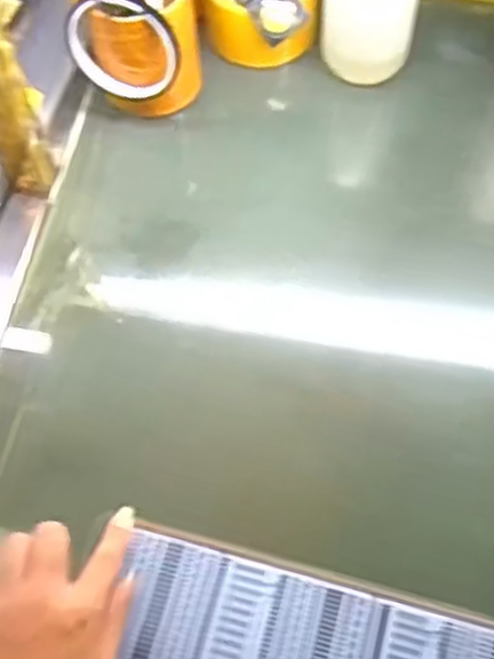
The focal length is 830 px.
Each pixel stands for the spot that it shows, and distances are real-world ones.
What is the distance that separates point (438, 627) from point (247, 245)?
317 mm

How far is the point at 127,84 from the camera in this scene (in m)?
0.640

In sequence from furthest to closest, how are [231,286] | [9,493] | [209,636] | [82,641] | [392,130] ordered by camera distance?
1. [392,130]
2. [231,286]
3. [9,493]
4. [209,636]
5. [82,641]

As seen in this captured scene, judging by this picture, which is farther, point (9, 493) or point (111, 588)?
point (9, 493)

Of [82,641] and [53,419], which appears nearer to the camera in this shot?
[82,641]

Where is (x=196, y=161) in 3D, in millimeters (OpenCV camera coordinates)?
(-44, -146, 730)

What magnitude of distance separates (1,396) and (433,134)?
1.396 ft

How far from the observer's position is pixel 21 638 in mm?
447

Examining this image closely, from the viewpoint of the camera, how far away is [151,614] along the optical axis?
508 millimetres

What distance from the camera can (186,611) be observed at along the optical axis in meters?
0.509

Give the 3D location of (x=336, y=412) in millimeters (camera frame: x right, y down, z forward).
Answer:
(65, 60, 592)

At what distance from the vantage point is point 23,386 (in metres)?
0.583

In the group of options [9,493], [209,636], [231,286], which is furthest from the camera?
[231,286]

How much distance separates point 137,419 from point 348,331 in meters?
0.167

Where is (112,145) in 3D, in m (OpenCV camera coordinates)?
(-0.111, -0.151, 0.690)

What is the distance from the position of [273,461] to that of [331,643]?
0.442ft

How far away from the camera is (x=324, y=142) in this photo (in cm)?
74.9

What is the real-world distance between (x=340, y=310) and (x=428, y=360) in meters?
0.076

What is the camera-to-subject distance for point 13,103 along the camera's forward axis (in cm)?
55.5

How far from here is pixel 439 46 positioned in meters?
0.717

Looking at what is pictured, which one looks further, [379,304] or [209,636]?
[379,304]

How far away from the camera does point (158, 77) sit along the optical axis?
0.639 metres

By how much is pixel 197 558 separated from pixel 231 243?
25.2cm
